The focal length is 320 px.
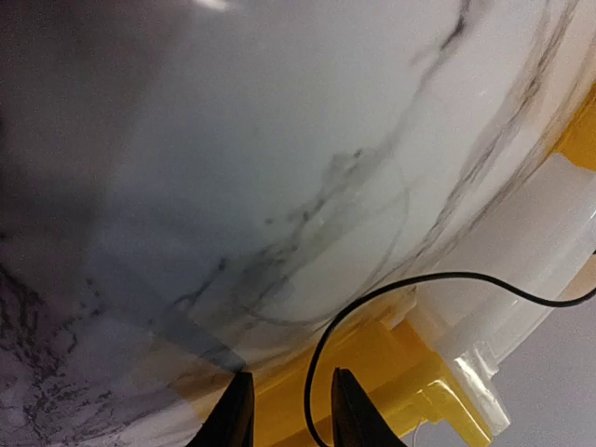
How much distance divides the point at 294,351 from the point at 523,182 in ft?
0.403

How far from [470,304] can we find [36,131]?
0.397 ft

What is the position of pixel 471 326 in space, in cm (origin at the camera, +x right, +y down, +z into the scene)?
(6.0, 3.5, 9.1)

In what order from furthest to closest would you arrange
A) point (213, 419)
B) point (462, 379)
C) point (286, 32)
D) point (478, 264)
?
point (478, 264)
point (462, 379)
point (213, 419)
point (286, 32)

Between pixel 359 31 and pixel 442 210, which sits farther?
pixel 442 210

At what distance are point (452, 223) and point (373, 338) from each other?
0.053 meters

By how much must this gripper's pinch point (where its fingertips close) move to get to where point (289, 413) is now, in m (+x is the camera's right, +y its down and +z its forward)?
(-0.002, 0.019, 0.010)

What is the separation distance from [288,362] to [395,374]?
0.129 feet

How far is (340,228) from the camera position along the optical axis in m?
0.054

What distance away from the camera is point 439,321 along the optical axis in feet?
0.343

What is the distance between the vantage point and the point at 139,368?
0.177ft

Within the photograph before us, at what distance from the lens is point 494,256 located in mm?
106

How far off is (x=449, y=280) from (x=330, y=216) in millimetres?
89

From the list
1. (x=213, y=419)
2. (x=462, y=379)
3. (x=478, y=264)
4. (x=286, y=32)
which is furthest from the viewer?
(x=478, y=264)

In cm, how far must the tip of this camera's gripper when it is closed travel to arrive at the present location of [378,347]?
3.6

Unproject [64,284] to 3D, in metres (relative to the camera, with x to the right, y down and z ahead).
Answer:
(-0.025, 0.007, 0.030)

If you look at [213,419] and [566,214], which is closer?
[213,419]

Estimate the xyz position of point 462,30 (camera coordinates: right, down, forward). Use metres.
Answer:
(0.023, -0.025, 0.033)

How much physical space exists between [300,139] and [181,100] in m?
0.014

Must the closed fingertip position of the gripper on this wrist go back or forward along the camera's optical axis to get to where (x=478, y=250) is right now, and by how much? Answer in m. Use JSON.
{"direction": "forward", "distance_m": 0.020}

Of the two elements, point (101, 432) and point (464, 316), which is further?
point (464, 316)

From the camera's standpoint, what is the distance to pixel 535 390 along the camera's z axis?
0.269 m

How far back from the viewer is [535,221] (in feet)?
0.336

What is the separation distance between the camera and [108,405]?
0.061m

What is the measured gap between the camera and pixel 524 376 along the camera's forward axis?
28.1cm

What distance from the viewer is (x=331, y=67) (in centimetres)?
2.9

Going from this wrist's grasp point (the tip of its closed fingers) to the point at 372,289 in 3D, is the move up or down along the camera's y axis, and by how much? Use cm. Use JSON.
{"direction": "up", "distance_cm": 3.1}
